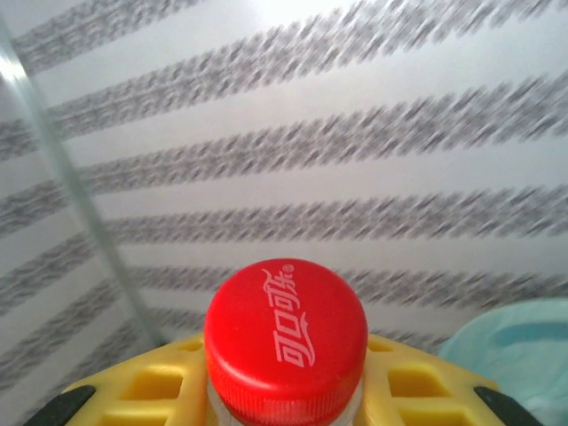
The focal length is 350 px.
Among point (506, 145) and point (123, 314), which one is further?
point (123, 314)

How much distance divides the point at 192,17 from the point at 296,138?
24.0cm

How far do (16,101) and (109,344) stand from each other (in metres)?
0.594

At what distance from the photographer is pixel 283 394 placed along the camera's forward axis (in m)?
0.060

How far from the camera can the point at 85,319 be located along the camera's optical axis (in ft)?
2.694

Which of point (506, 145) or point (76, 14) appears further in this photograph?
point (76, 14)

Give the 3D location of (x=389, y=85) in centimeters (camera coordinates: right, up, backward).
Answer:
(13.8, 17.2, -45.7)

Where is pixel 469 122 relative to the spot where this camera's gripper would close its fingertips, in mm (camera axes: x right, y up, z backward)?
(234, 155, -344)

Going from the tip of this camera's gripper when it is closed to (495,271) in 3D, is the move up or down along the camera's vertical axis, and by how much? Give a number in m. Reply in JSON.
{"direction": "down", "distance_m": 0.045}

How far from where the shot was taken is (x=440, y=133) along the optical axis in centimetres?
45.7

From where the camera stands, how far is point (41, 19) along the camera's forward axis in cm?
63.8

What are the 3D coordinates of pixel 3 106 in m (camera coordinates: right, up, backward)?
(-0.562, 0.221, -0.690)

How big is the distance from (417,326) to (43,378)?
0.772 m

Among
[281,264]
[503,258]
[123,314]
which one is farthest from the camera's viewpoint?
[123,314]

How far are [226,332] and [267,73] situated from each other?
1.659 feet

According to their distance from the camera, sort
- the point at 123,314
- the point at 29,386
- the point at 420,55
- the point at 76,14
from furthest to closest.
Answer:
the point at 123,314
the point at 29,386
the point at 76,14
the point at 420,55

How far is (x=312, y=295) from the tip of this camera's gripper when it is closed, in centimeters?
2.6

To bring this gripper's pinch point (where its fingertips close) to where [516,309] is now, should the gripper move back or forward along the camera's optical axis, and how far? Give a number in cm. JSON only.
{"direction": "forward", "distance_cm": 27.9}

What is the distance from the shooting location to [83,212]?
2.680ft

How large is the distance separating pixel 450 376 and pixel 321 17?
0.483 metres

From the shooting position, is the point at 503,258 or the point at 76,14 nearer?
the point at 503,258

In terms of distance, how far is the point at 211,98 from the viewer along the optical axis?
573 millimetres

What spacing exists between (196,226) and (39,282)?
0.360 m

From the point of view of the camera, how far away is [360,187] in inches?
21.23

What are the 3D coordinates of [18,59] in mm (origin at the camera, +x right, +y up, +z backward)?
(-543, 320, -705)

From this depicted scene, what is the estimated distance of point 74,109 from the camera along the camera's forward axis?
0.710 meters

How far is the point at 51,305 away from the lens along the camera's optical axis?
75.5 cm
